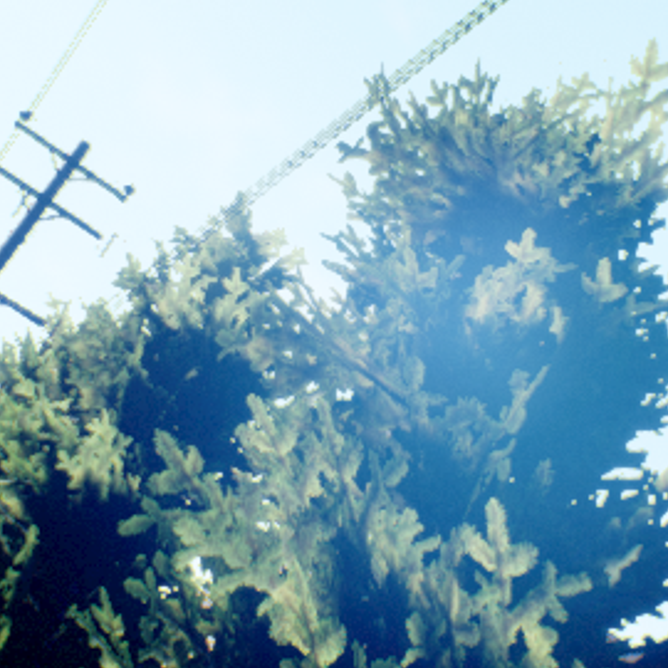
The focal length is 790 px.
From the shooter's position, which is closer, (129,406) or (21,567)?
(21,567)

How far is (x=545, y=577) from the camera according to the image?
2.78 metres

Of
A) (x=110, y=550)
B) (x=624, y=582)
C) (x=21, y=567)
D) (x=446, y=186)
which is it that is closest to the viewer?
(x=624, y=582)

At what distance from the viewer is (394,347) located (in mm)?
4251

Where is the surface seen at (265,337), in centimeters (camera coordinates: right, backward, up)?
(-39, -470, -1)

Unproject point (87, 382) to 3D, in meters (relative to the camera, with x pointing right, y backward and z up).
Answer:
(-3.02, -9.94, -0.56)

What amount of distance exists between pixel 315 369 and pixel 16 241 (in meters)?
8.59

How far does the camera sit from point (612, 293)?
3.91 m

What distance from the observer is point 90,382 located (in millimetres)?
9537

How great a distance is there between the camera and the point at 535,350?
4.38 meters

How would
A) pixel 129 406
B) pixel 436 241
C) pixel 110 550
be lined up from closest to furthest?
pixel 436 241 → pixel 110 550 → pixel 129 406

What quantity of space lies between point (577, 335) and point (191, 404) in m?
6.37

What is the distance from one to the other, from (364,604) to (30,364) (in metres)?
12.6

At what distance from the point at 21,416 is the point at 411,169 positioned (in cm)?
574

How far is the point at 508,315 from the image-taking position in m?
4.31

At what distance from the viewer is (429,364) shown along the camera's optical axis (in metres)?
4.30

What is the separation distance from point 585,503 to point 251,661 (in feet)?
5.78

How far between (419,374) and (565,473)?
1.38 meters

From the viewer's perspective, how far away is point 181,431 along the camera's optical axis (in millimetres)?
8935

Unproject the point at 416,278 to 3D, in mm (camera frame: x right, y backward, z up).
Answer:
(422, -3969, 287)

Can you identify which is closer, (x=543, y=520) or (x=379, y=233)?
(x=543, y=520)

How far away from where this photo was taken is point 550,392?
4339 millimetres

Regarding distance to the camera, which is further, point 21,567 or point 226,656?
point 21,567
